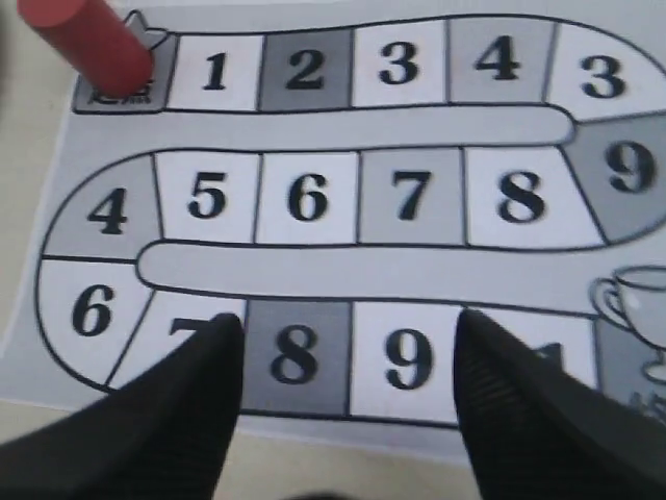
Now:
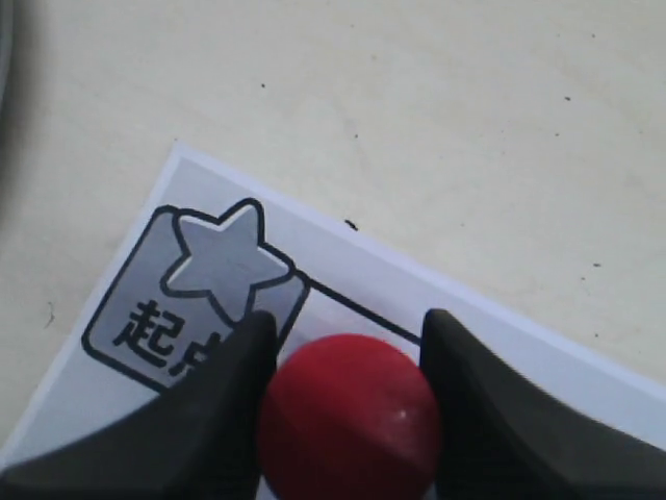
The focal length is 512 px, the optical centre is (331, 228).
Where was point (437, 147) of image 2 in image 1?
out of view
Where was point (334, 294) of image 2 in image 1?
[201, 35]
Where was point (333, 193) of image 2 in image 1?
out of view
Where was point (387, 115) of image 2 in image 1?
out of view
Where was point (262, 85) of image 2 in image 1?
out of view
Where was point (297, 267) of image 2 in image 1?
[177, 31]
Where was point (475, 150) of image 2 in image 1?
out of view
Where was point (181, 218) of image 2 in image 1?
hidden
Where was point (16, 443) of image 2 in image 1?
[59, 169]
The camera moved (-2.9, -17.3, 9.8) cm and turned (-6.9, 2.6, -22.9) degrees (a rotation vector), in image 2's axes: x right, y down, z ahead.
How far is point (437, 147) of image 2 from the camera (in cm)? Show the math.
Same point in image 1: out of view, so can't triangulate
Depth by eye ≈ 16.5 cm
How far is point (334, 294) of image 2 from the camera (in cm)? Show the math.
Same point in image 1: (201, 35)
Lens distortion: small
With the camera's turn undone = (201, 35) rotated by (6.9, -2.6, 22.9) degrees = (272, -84)
Disparity in y = -84 - 294 = -378 px
Pixels from centre = -84 - 228 = -312 px
Depth = (focal length · move down - pixels from centre · move ahead) / disparity = (512 · (-17.3) - (-312) · 9.8) / (-378) = (-8857.6 - (-3057.6)) / (-378) = -5800 / (-378) = 15.3 cm
